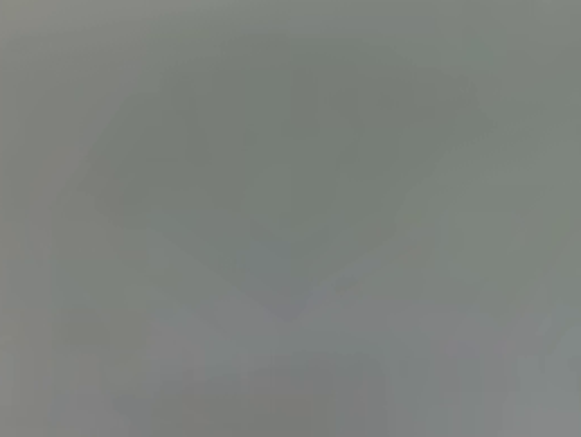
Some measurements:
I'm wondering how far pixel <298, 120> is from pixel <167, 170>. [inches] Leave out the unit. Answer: 1.9
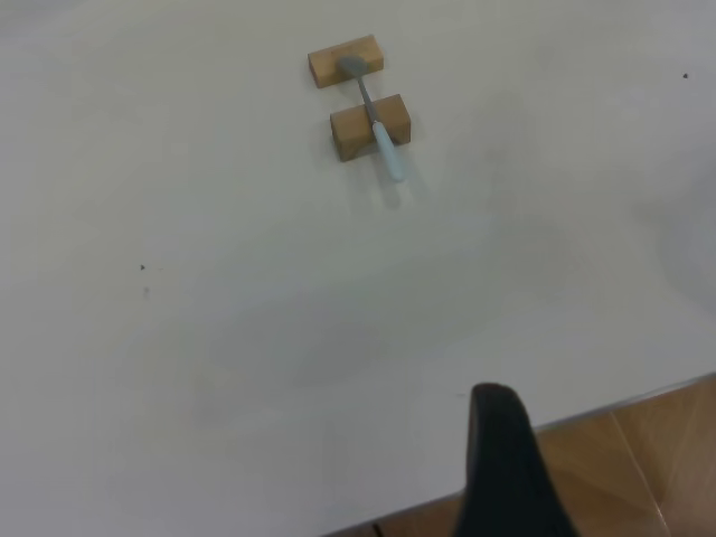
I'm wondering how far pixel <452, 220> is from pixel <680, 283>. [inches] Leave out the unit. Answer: 6.5
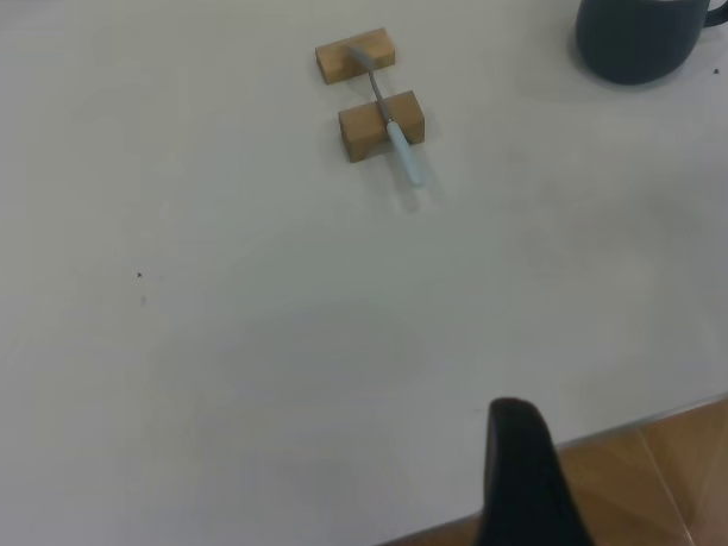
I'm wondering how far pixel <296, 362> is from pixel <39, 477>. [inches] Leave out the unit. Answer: 6.9
